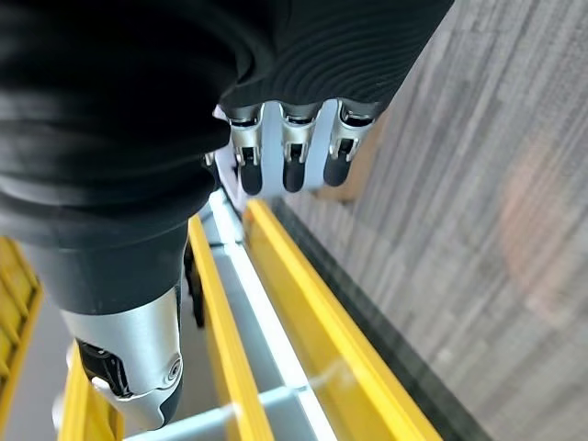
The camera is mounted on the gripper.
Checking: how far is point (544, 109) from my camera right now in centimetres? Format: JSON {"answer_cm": 46}
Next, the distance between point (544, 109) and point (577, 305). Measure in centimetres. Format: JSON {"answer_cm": 31}
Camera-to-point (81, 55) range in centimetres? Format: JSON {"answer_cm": 4}
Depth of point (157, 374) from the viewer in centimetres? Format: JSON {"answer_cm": 9}
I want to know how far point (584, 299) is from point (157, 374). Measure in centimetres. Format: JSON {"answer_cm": 63}
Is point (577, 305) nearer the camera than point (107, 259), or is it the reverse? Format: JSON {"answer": "point (107, 259)"}
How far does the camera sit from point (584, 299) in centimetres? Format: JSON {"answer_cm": 45}
